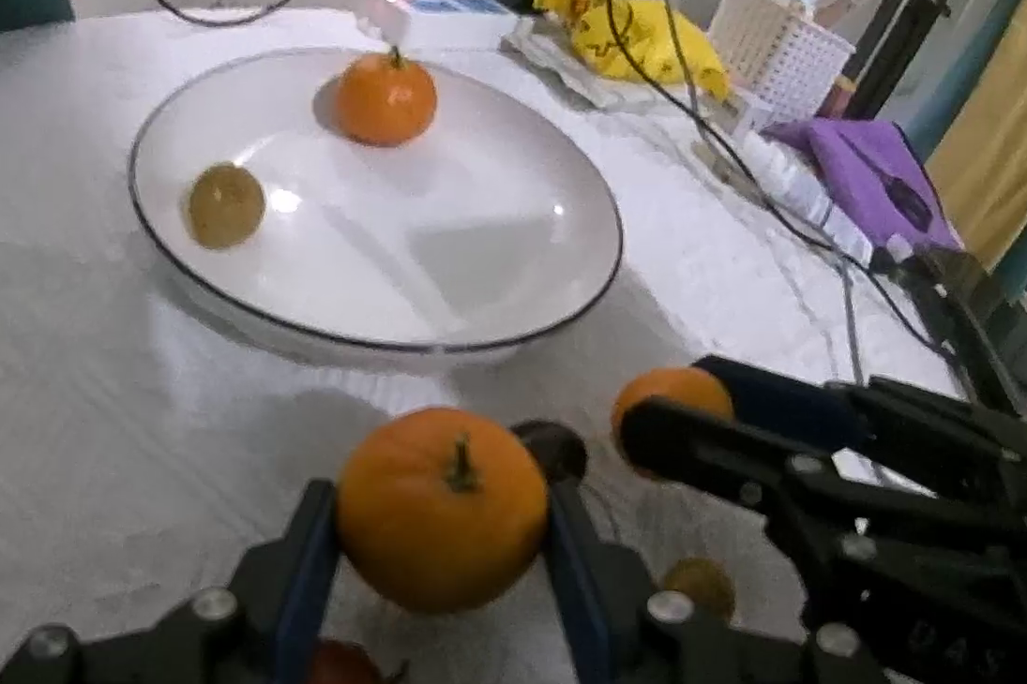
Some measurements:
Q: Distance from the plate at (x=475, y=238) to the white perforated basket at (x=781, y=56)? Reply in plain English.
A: The Euclidean distance from the white perforated basket at (x=781, y=56) to the plate at (x=475, y=238) measures 35 cm.
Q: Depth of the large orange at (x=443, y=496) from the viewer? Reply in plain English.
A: The depth of the large orange at (x=443, y=496) is 10 cm.
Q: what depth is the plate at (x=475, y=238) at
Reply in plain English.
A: The distance from the camera to the plate at (x=475, y=238) is 21 cm.
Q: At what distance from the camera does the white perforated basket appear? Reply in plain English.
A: From the viewpoint of this photo, the white perforated basket is 35 cm away.
